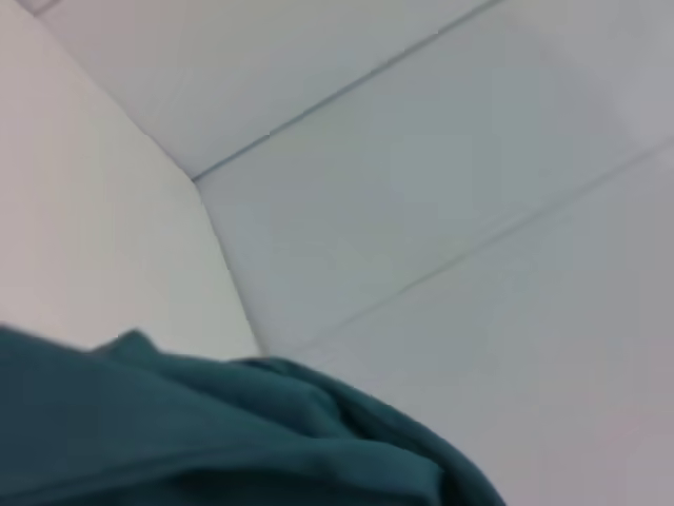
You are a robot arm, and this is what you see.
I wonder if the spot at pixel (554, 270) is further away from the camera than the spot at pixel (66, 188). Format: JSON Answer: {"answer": true}
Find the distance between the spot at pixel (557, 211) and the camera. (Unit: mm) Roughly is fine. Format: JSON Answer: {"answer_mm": 860}
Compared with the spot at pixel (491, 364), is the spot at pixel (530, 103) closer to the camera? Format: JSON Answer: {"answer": false}
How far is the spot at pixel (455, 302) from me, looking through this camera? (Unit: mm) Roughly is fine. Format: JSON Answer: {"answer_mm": 849}
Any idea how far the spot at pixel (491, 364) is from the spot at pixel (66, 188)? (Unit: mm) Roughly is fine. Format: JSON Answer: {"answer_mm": 523}
